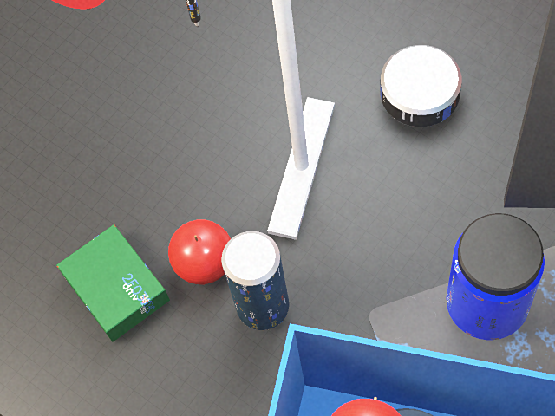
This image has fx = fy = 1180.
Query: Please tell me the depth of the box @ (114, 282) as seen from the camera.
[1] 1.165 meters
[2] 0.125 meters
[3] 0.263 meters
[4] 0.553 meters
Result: 1
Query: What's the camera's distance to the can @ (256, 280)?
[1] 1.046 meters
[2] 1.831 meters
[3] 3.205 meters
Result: 1
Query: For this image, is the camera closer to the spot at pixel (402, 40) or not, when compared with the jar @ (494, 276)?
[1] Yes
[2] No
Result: 2
